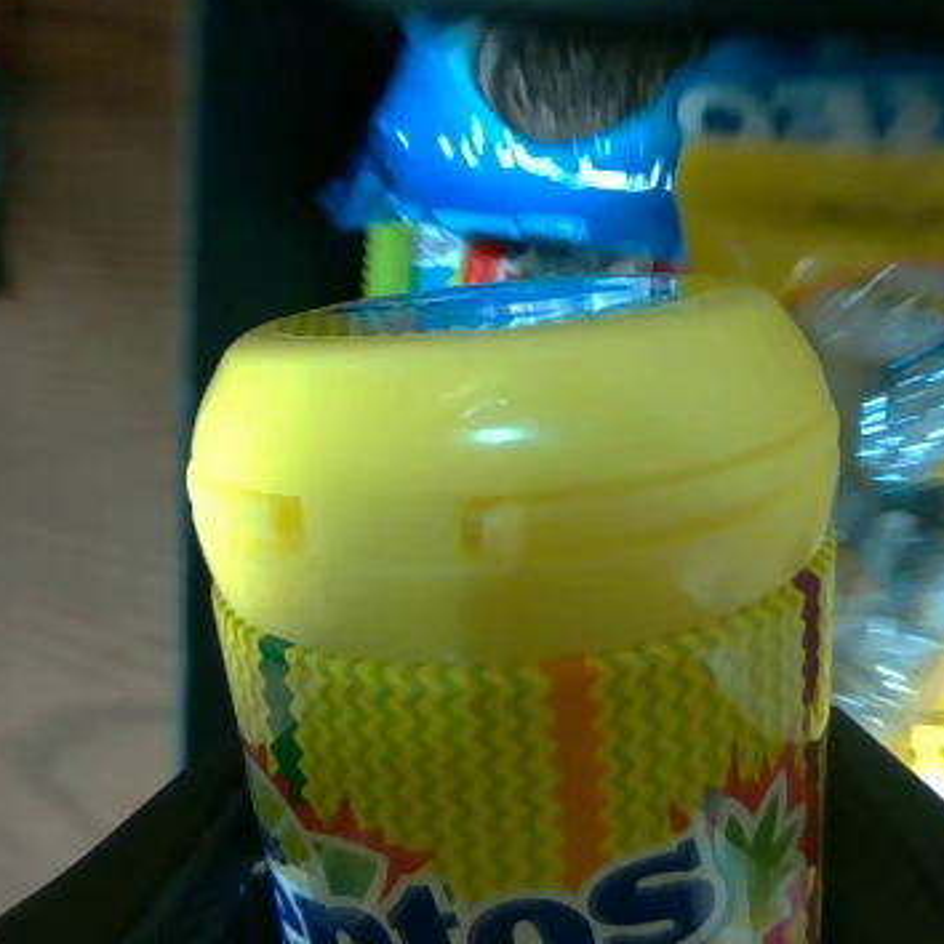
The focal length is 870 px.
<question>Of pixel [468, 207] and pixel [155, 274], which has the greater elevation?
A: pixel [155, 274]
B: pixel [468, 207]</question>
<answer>B</answer>
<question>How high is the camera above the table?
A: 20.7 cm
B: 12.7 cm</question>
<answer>A</answer>
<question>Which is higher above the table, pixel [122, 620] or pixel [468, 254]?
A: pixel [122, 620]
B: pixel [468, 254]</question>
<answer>B</answer>
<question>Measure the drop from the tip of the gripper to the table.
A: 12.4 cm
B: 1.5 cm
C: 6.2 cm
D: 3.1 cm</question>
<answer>A</answer>
